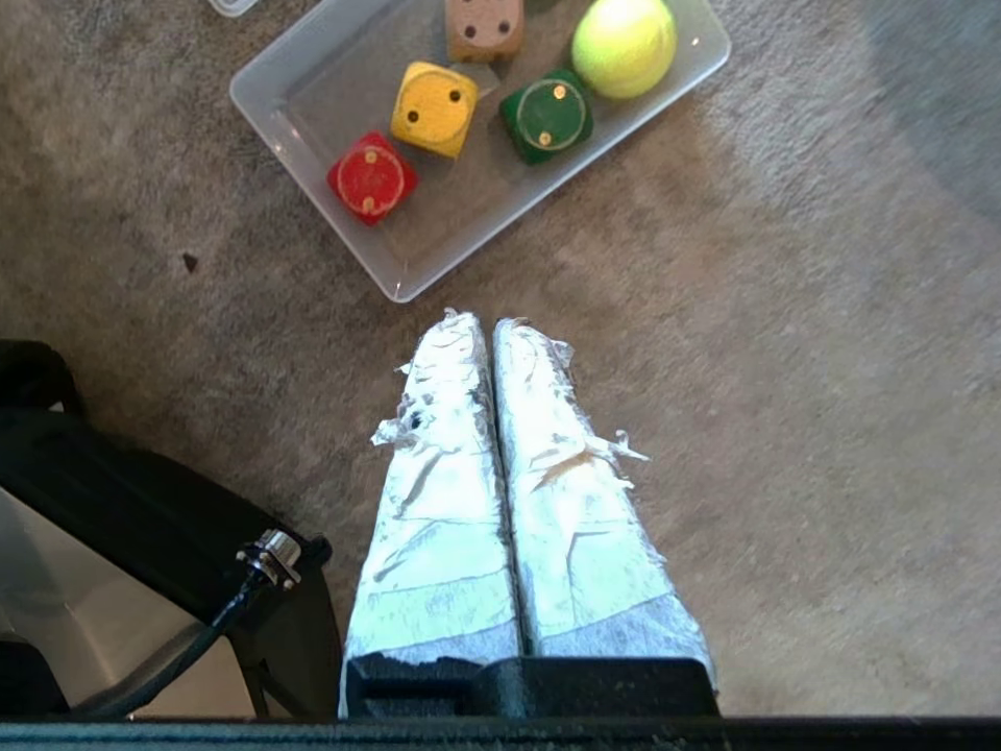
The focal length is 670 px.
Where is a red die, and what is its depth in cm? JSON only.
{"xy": [371, 176], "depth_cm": 45.7}
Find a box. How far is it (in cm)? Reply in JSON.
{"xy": [426, 273], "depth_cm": 47.1}
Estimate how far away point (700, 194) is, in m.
0.51
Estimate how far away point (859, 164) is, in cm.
49.7
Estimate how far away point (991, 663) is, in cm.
63.9
